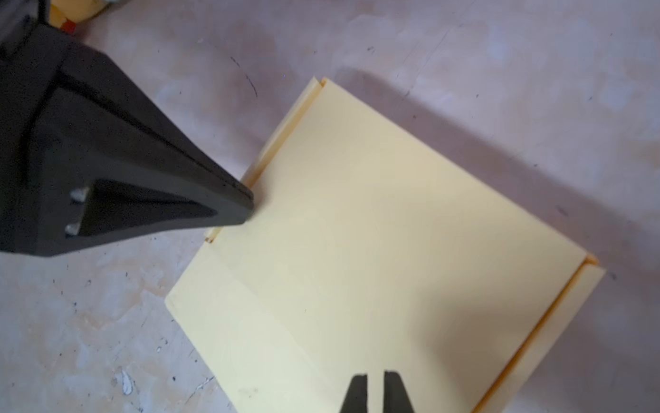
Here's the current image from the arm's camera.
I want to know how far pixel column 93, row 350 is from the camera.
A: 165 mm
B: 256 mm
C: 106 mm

B: 256 mm

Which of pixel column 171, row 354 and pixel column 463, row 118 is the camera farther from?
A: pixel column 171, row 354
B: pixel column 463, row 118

A: pixel column 171, row 354

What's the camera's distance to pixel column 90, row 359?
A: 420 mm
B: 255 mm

B: 255 mm

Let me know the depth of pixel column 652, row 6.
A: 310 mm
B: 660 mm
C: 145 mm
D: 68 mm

C: 145 mm

